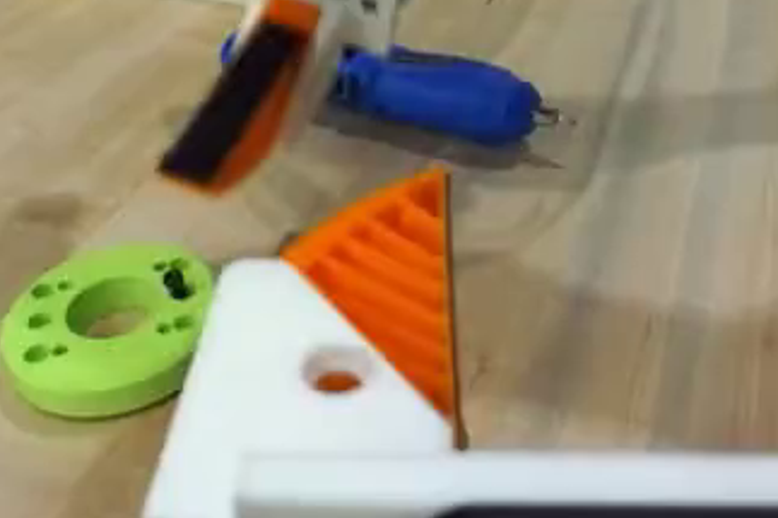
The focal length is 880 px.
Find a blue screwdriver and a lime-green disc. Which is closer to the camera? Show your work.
Blue screwdriver: at (417, 90), depth ≈ 49.8 cm
Lime-green disc: at (112, 328), depth ≈ 38.3 cm
Depths: 38.3 < 49.8
Closer: lime-green disc
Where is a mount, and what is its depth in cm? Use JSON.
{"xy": [54, 352], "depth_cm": 35.1}
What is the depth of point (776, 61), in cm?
60.2
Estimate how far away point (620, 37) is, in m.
0.629
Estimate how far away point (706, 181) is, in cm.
48.3
